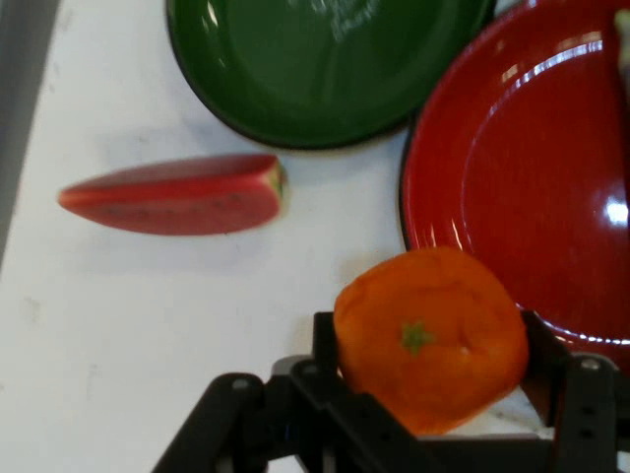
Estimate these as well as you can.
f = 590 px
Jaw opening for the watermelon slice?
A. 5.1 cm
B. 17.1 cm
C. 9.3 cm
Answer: A
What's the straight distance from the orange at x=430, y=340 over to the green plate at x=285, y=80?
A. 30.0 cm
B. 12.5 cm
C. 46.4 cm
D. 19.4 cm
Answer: A
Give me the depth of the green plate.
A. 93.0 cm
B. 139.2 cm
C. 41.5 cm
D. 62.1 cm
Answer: C
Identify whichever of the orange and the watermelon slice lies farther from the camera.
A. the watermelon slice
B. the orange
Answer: A
